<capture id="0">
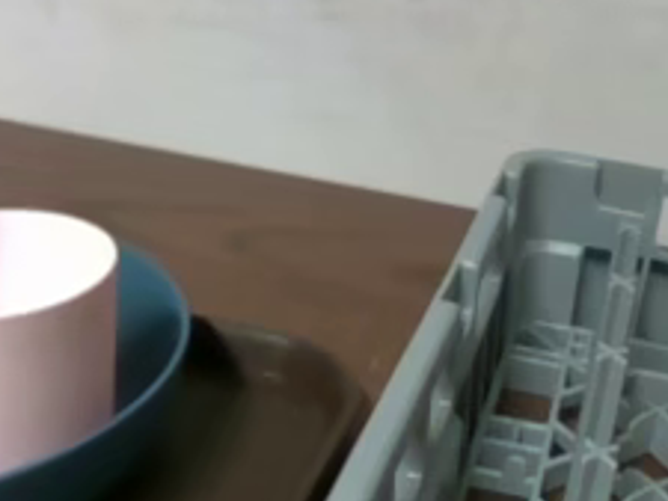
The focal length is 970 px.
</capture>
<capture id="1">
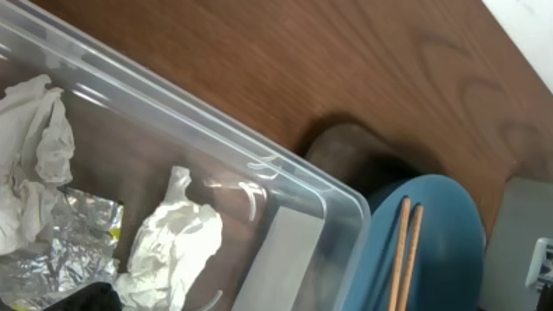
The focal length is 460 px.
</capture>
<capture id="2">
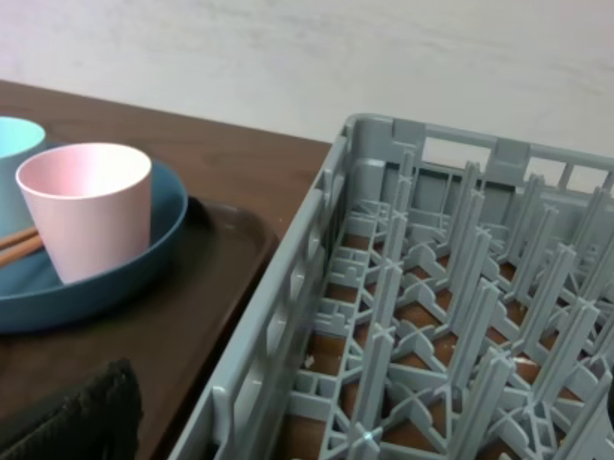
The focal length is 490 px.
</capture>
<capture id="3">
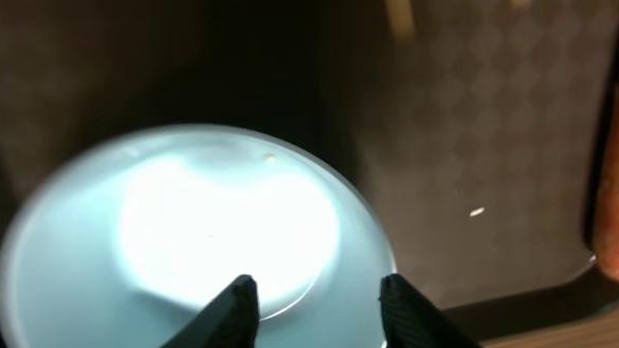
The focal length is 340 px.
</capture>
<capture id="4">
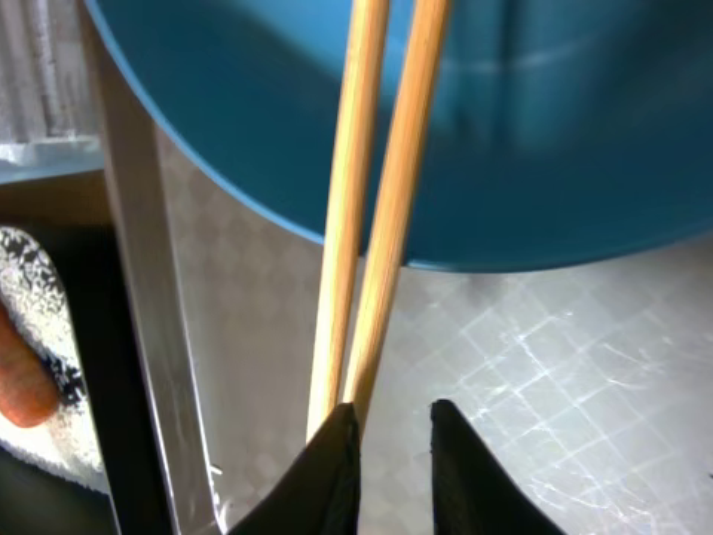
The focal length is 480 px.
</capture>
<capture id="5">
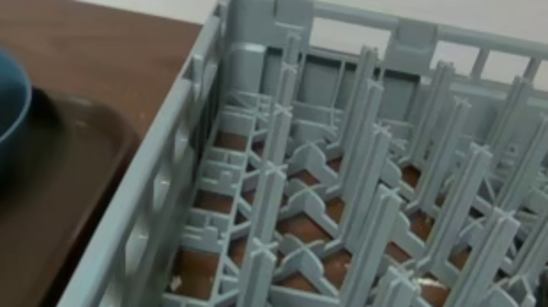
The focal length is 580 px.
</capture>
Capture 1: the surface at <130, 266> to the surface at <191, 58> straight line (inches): 5.5
